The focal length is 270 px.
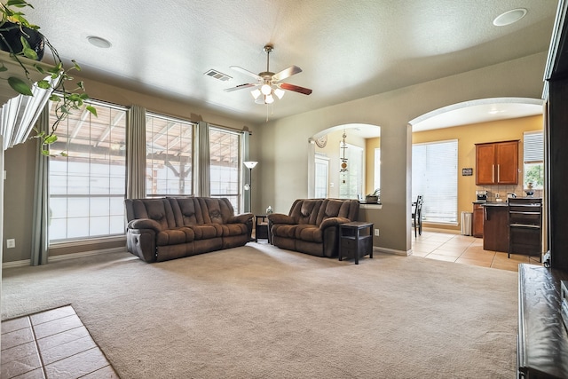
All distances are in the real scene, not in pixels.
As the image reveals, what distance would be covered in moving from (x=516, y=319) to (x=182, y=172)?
581cm

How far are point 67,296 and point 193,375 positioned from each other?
217cm

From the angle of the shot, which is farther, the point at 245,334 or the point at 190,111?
the point at 190,111

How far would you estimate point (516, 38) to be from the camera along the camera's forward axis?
334 centimetres

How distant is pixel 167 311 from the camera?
2.54 metres

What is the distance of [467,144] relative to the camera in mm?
7723

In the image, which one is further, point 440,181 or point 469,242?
point 440,181

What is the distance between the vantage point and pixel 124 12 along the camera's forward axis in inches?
115

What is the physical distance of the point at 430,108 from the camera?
4.62 metres

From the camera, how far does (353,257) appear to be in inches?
177

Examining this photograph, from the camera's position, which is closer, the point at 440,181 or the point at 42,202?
the point at 42,202

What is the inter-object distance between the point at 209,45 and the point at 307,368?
3.70m

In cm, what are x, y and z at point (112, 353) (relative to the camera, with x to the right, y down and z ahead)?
(-119, 114, 188)

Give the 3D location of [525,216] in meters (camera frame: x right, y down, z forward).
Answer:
(4.21, 0.46, 4.73)

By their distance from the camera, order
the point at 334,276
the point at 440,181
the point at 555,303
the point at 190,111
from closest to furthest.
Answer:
the point at 555,303
the point at 334,276
the point at 190,111
the point at 440,181

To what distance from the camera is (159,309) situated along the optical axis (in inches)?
102

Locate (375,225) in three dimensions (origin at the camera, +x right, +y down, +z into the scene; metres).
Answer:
(1.78, 0.69, 5.26)

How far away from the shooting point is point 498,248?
17.6 feet

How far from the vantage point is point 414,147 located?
28.5 ft

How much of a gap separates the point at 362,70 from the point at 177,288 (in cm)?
401

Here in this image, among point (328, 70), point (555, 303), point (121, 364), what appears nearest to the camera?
point (555, 303)

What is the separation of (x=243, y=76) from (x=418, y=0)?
2687 mm

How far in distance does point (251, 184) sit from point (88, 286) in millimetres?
4586
